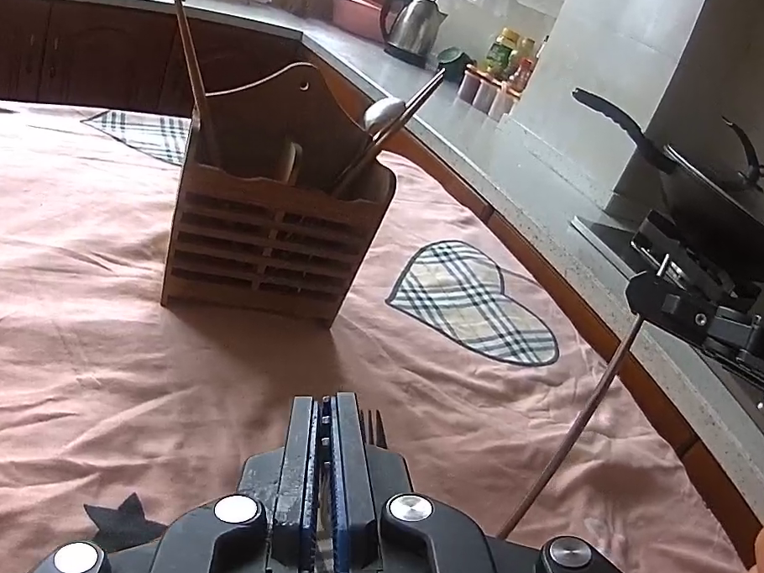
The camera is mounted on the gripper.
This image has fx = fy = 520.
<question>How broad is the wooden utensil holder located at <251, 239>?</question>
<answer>~14.3 cm</answer>
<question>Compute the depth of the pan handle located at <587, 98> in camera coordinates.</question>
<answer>~66.4 cm</answer>
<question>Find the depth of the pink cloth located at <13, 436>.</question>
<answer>~24.0 cm</answer>
